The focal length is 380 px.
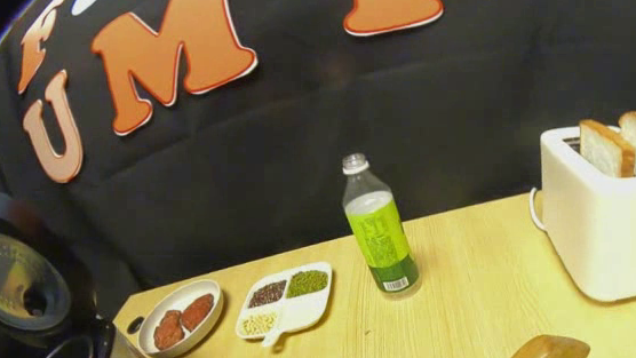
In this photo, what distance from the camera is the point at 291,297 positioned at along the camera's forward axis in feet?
1.776

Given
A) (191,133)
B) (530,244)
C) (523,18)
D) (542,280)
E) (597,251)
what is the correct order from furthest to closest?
(191,133)
(523,18)
(530,244)
(542,280)
(597,251)

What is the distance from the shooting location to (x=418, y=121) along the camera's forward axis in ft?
2.049

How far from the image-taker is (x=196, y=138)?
28.48 inches

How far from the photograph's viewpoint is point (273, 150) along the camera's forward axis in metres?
0.704

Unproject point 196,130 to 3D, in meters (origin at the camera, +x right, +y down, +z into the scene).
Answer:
(-0.256, -0.118, 0.716)

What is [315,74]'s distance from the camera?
638 millimetres

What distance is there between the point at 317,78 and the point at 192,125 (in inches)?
10.64

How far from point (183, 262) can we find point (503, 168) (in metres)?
0.762

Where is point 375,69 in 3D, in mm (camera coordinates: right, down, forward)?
(83, -217, 611)

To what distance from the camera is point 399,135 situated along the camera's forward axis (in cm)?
64.1

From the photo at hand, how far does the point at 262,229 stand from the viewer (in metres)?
0.771

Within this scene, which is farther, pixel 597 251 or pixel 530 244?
pixel 530 244

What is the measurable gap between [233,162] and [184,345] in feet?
1.268

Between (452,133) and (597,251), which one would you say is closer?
(597,251)

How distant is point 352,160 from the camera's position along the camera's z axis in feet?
1.404

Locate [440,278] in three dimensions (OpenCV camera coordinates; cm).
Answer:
(16.3, 15.2, 45.4)

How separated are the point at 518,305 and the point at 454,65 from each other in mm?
456

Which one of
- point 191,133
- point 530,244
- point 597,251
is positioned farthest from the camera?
point 191,133

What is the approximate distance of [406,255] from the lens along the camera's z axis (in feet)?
1.445

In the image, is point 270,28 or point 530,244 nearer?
point 530,244

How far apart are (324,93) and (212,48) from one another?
253mm

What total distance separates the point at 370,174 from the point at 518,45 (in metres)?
0.386
